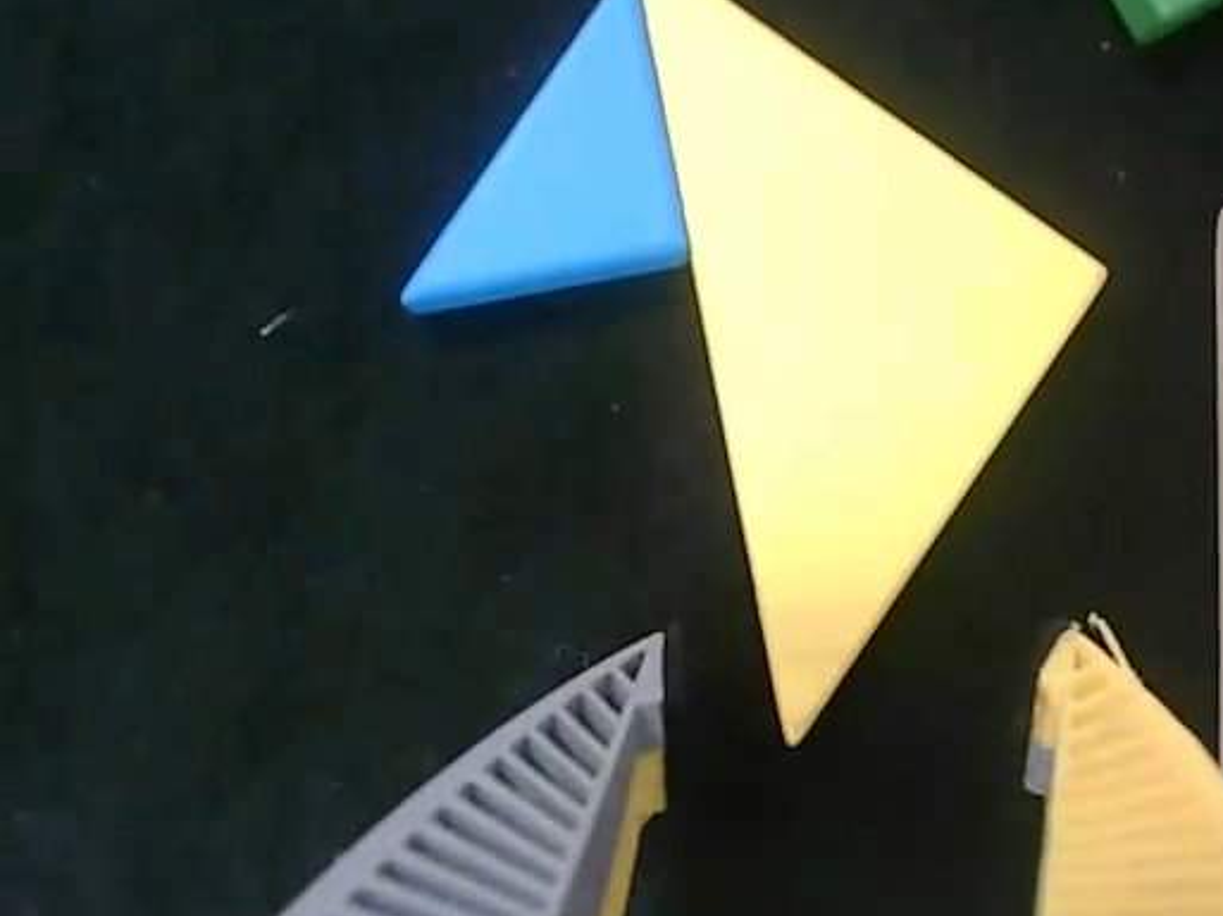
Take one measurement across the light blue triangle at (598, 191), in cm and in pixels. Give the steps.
Actual span ≈ 2.5 cm
Opposite edges: (511, 132), (686, 252)
Span in pixels = sqrt((686 - 511)^2 + (252 - 132)^2) = 212 px
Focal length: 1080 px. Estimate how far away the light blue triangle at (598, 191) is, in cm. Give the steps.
Depth = focal length * actual span / span in pixels = 1080 * 2.5 / 212 = 12.7 cm
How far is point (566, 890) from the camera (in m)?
0.089
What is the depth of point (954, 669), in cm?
13.5
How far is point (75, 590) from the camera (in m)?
0.129
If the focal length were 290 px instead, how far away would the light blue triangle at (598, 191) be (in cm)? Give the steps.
Depth = focal length * actual span / span in pixels = 290 * 2.5 / 212 = 3.4 cm
